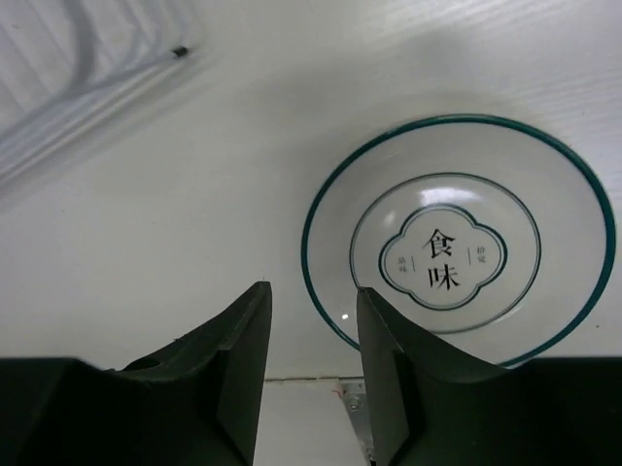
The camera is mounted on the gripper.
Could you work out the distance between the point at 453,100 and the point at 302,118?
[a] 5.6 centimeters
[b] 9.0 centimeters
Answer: b
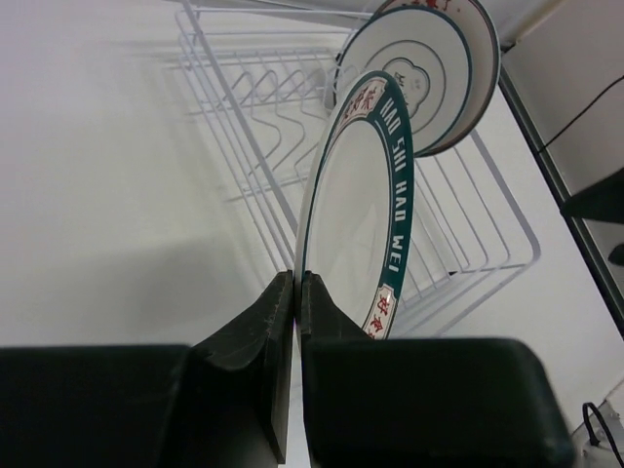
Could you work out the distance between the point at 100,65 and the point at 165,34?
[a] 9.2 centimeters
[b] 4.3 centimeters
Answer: a
